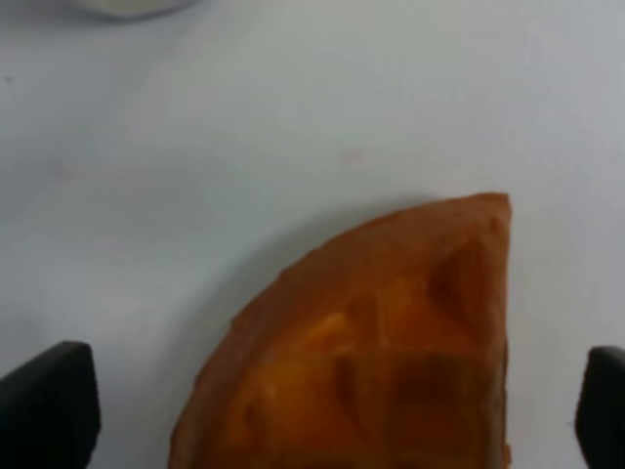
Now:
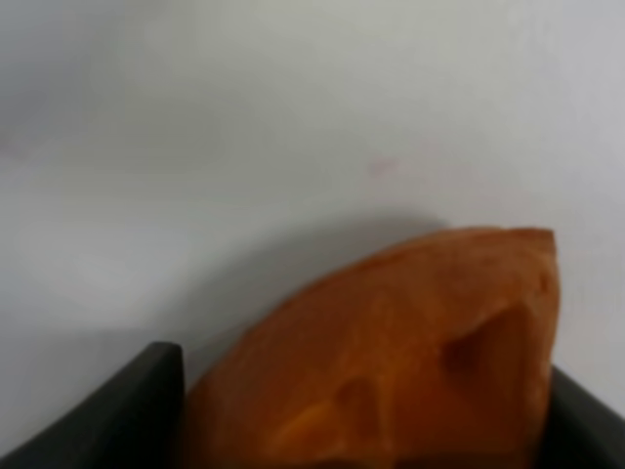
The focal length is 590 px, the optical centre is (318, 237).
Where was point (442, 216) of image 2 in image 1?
[416, 188]
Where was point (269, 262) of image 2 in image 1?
[285, 237]
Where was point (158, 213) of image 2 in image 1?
[197, 207]
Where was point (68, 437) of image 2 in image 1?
on the gripper
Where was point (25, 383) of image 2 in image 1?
[107, 350]
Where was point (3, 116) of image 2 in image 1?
[77, 145]
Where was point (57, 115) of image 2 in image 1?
[116, 140]
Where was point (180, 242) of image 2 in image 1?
[215, 228]
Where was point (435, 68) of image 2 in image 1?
[396, 75]
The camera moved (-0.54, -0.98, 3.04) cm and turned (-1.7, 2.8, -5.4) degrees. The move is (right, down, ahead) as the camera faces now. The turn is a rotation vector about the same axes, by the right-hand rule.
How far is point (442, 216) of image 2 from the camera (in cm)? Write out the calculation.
Match in image 1: (416, 188)
Lens distortion: small
Without the rotation = (416, 188) rotated by (1.7, -2.8, 5.4) degrees = (392, 179)
Parallax in x = 392 - 442 = -50 px
Pixels from centre = 392 - 318 = 74 px
Depth = (focal length * move right - pixels from centre * move ahead) / parallax = (590 * (-0.54) - 74 * 3.04) / (-50) = (-318.6 - 224.96) / (-50) = -543.56 / (-50) = 10.9 cm
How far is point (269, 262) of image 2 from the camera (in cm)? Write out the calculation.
Match in image 1: (285, 237)
Lens distortion: small
Without the rotation = (285, 237) rotated by (1.7, -2.8, 5.4) degrees = (257, 215)
Parallax in y = 215 - 262 = -47 px
Pixels from centre = 215 - 237 = -22 px
Depth = (focal length * move down - pixels from centre * move ahead) / parallax = (590 * (-0.98) - (-22) * 3.04) / (-47) = (-578.2 - (-66.88)) / (-47) = -511.32 / (-47) = 10.9 cm
